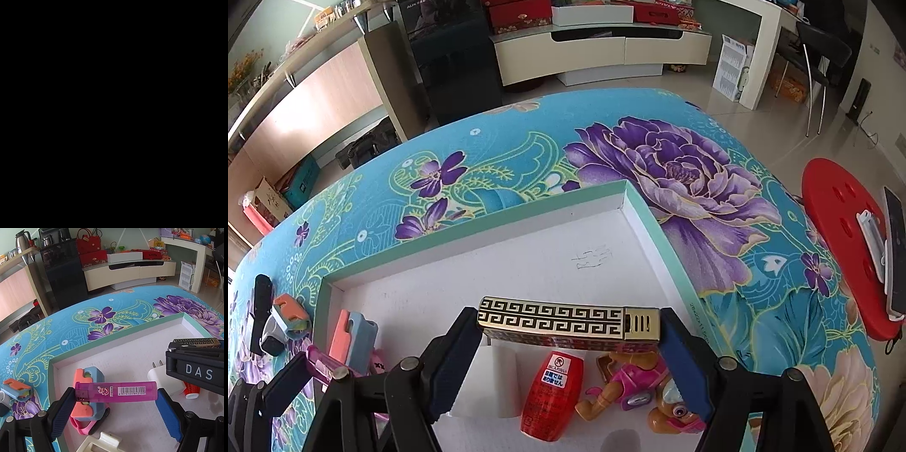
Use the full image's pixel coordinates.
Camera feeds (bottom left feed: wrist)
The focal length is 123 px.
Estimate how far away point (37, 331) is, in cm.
27.7
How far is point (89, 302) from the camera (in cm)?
32.6
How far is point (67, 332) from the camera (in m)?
0.26
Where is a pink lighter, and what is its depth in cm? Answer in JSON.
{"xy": [116, 391], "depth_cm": 11.1}
